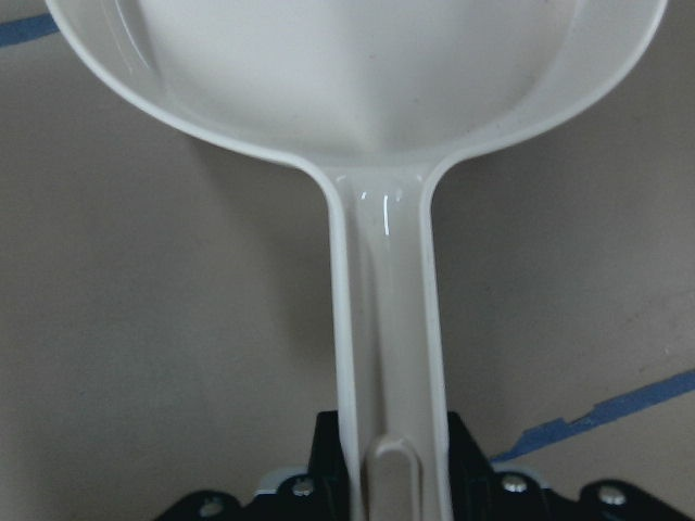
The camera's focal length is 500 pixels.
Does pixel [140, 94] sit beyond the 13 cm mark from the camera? yes
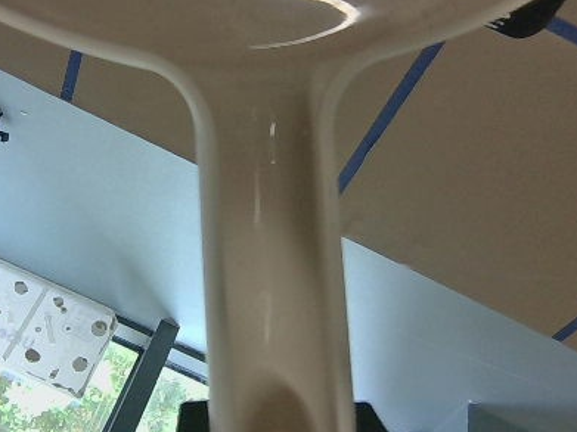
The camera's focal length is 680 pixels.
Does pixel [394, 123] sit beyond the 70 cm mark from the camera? no
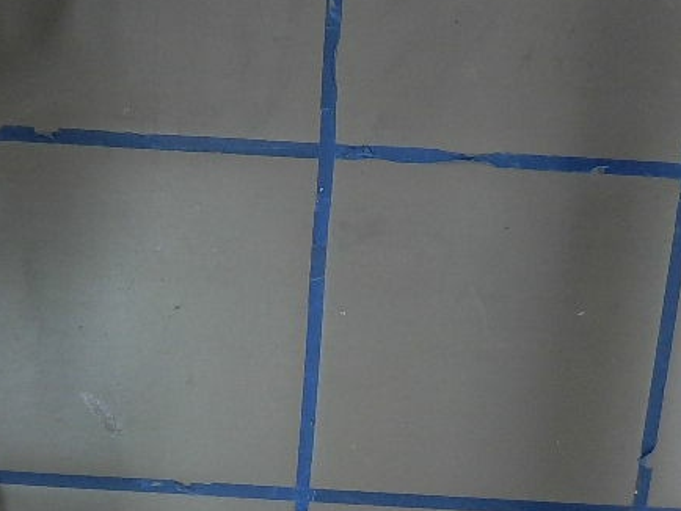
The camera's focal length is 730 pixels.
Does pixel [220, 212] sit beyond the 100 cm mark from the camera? no
